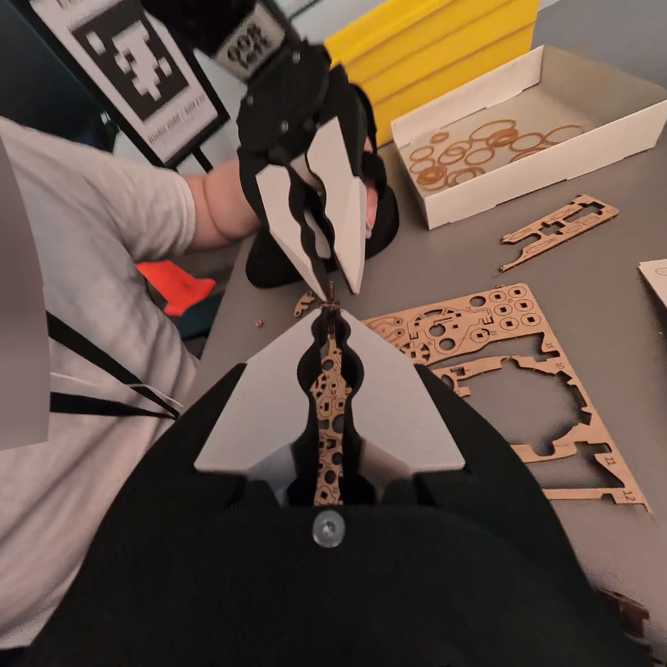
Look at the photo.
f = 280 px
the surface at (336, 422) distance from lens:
0.195 m
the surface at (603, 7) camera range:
0.355 m
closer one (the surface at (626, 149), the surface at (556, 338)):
the surface at (556, 338)
